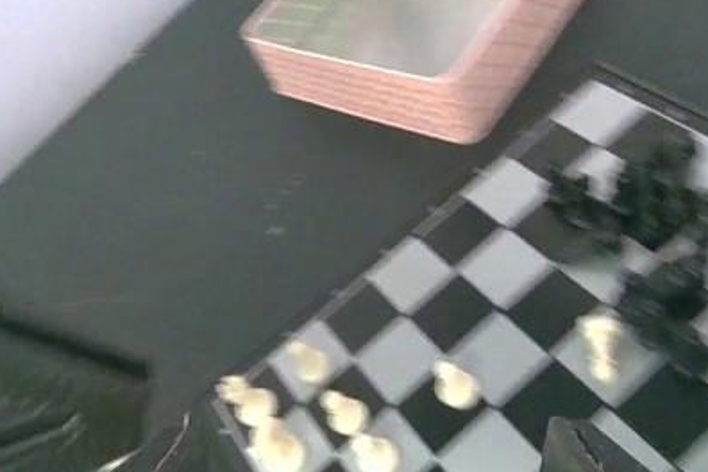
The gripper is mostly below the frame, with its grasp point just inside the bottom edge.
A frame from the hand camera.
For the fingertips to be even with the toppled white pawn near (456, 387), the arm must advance 15.7 centimeters.
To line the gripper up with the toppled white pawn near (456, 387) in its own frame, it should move 3.6 centimeters right and 11.6 centimeters down.
